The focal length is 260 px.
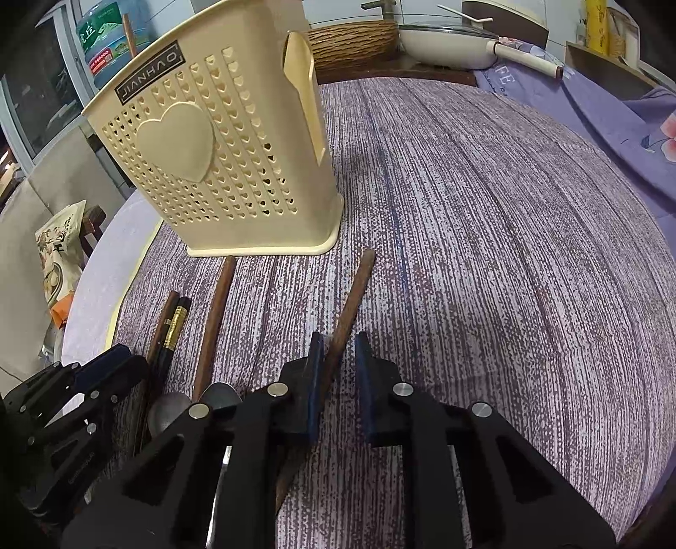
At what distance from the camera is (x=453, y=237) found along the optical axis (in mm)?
155

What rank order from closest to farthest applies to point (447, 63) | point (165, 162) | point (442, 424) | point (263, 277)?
point (442, 424)
point (165, 162)
point (263, 277)
point (447, 63)

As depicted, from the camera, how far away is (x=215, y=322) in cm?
15.2

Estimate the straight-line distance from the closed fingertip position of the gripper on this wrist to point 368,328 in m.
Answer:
0.02

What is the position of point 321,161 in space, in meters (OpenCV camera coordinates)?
(-0.010, -0.064, 0.141)

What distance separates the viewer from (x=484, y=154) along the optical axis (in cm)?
20.8

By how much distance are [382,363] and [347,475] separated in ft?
0.19

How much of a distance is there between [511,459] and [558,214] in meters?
0.19

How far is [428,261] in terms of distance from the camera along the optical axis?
150mm

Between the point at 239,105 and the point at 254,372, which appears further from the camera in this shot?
the point at 254,372

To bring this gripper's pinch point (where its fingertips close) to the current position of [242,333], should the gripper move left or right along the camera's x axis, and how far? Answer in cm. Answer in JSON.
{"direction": "left", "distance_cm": 5.8}

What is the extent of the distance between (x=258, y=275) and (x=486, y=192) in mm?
182

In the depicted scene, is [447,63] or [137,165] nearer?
[137,165]

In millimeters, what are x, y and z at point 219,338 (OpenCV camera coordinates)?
(-73, 41, 146)

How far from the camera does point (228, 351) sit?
140mm

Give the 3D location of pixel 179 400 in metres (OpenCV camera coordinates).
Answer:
(-0.097, 0.078, 0.123)

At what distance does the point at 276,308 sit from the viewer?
151 mm

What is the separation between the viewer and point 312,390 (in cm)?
8.2

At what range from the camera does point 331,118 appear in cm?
31.1

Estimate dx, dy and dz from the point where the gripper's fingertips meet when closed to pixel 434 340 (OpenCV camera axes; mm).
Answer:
(48, -2, -8)

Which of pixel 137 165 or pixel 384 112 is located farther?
pixel 384 112

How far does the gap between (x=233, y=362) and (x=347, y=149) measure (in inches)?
8.71

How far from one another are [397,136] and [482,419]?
0.27 m

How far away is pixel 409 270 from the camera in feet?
0.49

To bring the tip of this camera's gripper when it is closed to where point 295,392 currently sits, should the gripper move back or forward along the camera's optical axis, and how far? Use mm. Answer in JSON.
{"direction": "back", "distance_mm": 48}

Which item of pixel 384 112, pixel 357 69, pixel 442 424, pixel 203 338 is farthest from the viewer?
pixel 357 69

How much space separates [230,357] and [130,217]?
0.31 meters
